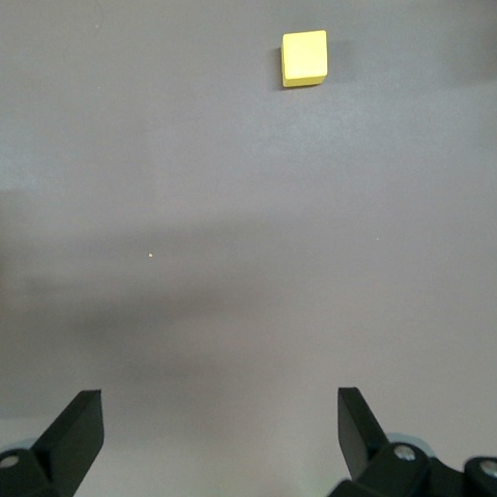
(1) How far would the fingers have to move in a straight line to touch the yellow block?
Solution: about 41.9 centimeters
